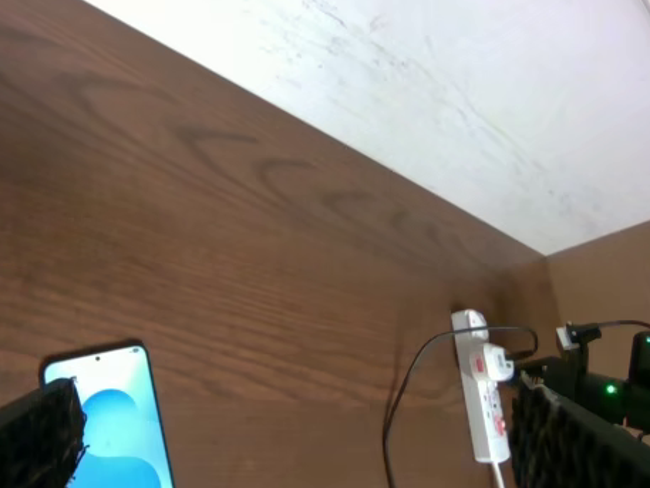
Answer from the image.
### If the hand keeps moving straight where it points, how far until the fingertips are level with the phone (m)? Round it.
0.14 m

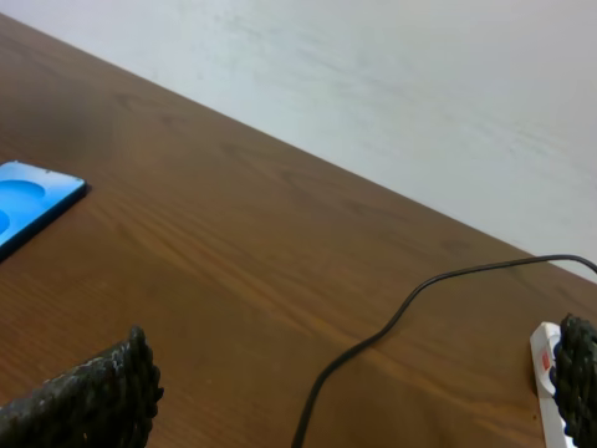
### If the hand keeps moving straight where it points, how far until the fingertips are level with the phone (m)? Round it.
0.24 m

